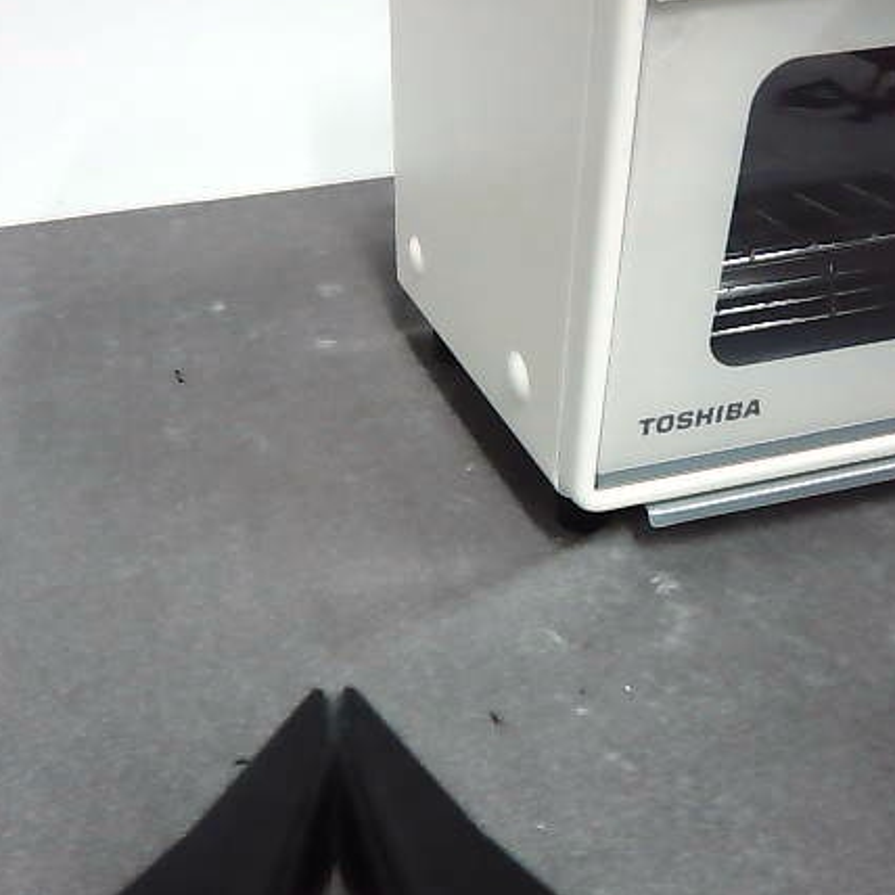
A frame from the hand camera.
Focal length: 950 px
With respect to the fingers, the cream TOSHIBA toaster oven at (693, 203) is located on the right.
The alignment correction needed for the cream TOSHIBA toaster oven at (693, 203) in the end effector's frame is 4 inches right and 2 inches up.
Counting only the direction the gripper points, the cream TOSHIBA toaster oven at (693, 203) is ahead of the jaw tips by 6 inches.
